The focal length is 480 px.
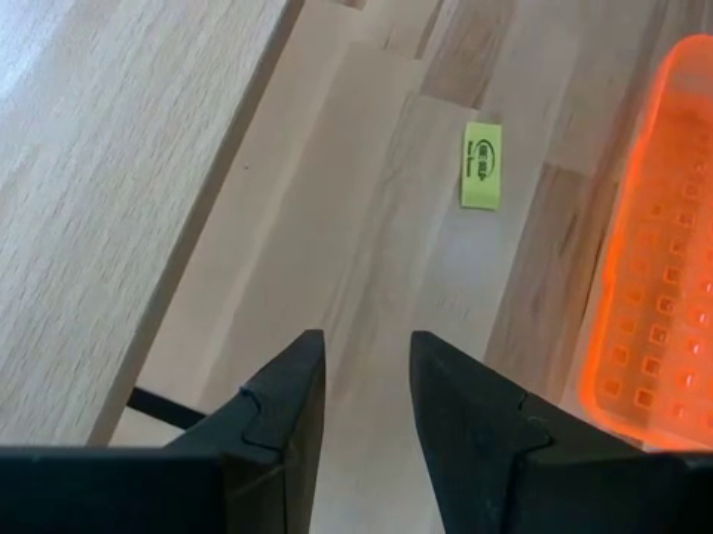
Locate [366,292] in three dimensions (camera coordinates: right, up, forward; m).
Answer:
(0.005, -0.014, 0.266)

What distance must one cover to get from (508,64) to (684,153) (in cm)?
11.2

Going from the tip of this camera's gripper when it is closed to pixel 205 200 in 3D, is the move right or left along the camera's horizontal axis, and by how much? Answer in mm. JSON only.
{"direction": "left", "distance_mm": 47}

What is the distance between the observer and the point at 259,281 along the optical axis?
0.268 meters

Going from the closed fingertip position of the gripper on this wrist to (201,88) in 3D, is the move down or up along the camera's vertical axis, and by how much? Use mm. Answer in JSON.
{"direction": "up", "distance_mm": 72}

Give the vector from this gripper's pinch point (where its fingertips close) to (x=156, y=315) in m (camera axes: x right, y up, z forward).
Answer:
(-0.058, 0.007, 0.017)

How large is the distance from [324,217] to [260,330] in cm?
7.3

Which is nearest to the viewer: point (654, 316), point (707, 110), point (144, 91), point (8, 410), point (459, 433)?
point (459, 433)

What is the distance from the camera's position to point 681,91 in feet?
0.957

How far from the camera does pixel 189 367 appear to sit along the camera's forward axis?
0.257 metres

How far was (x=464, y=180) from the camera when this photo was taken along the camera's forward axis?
0.919 feet

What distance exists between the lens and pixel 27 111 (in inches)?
5.28

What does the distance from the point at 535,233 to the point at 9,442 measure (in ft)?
0.829

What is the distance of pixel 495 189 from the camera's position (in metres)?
0.278

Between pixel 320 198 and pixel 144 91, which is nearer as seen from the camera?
pixel 144 91

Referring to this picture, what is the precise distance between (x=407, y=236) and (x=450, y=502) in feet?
0.659

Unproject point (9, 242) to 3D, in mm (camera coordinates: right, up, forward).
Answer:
(-93, 7, 123)

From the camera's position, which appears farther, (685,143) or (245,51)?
(685,143)

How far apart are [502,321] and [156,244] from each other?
192mm

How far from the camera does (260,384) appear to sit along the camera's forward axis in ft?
0.249

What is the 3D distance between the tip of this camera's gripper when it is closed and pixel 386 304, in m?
0.155

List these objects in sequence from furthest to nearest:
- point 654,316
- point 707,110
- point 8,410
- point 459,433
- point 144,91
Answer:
point 707,110 → point 654,316 → point 144,91 → point 8,410 → point 459,433

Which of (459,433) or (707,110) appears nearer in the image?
(459,433)

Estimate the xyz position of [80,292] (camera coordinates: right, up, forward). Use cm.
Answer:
(-7.2, -0.7, 12.1)

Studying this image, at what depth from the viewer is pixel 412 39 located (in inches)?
12.03

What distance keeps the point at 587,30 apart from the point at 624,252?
0.472ft

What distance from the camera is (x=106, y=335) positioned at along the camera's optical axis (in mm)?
120
